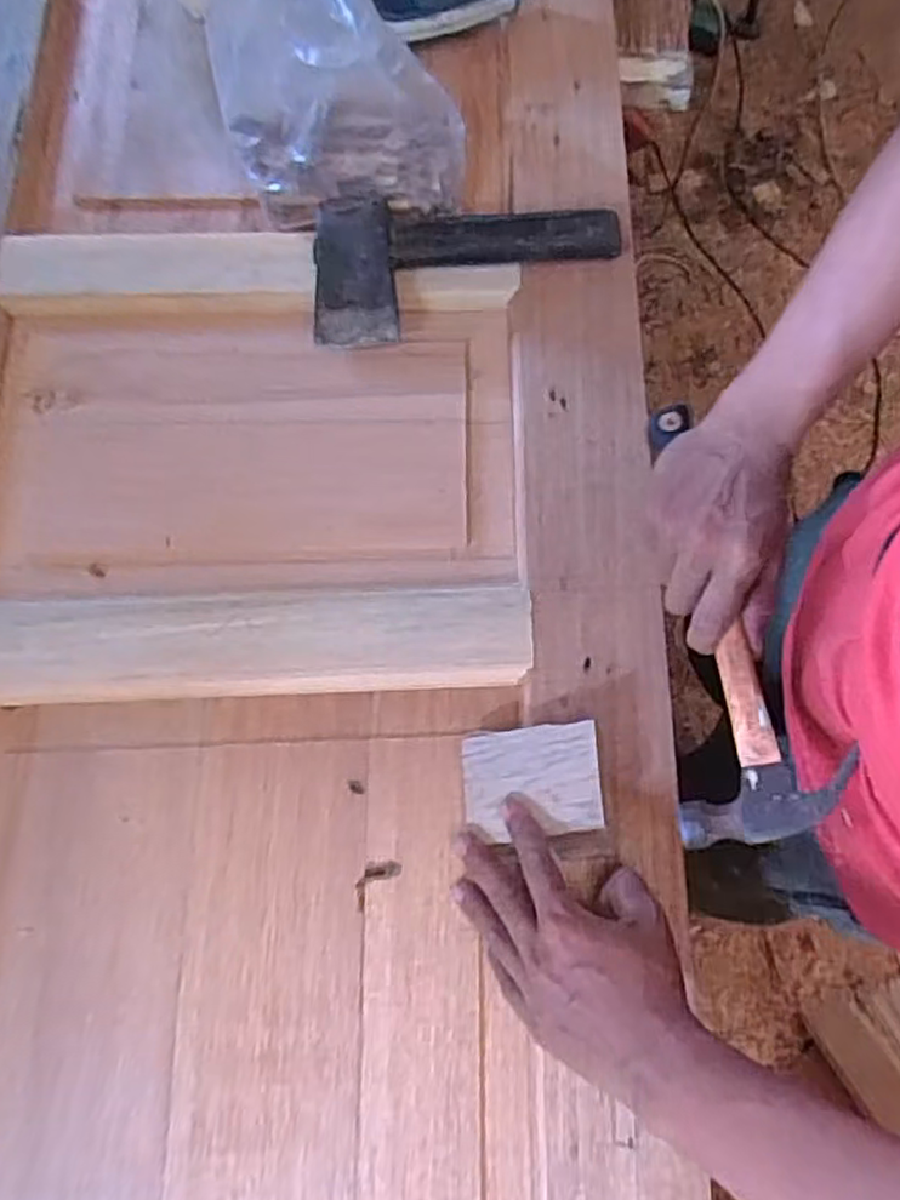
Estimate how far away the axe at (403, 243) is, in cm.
68.4
